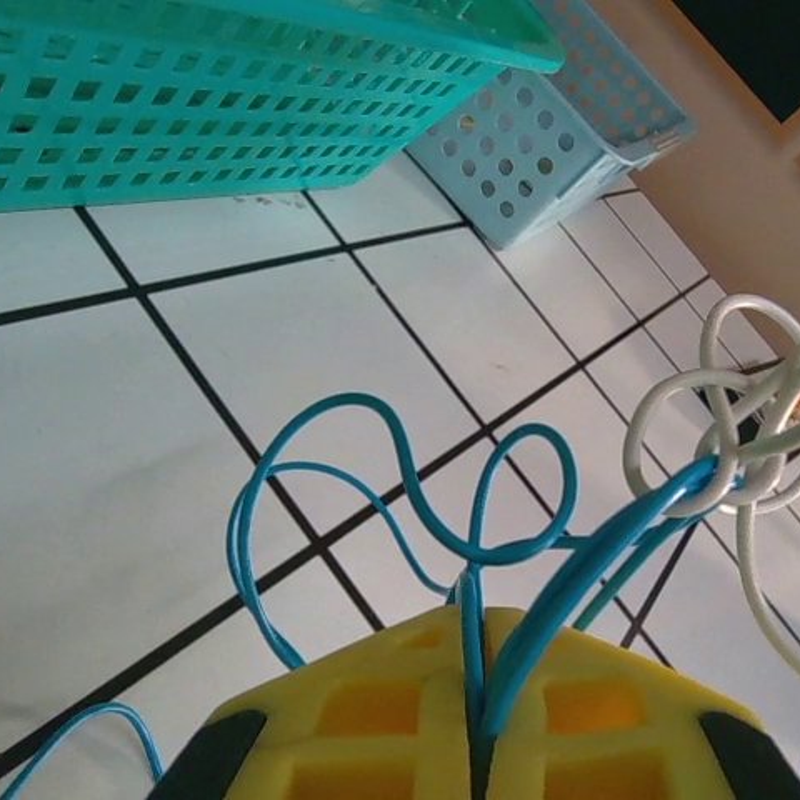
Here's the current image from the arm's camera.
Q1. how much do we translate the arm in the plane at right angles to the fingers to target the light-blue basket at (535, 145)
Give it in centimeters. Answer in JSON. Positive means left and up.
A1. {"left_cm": -3.6, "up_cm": 4.2}

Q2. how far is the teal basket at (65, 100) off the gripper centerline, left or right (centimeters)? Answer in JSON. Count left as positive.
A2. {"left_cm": 9.5}

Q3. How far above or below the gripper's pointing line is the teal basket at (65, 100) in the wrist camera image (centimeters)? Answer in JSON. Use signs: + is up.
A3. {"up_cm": 6.8}

